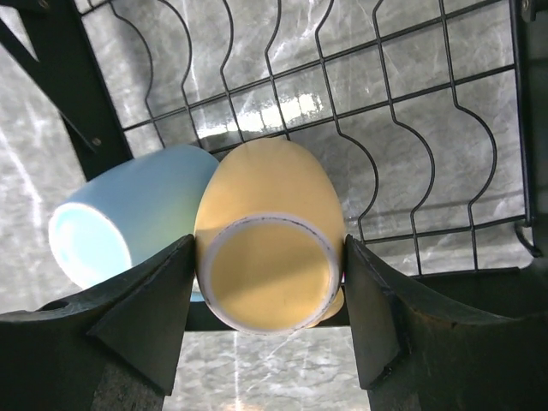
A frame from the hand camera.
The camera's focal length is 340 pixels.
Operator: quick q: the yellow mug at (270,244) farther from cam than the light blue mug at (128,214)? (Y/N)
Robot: N
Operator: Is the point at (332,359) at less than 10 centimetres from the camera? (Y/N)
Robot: N
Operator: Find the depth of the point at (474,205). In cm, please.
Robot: 23.3
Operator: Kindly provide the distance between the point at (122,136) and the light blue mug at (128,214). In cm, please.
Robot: 12.2
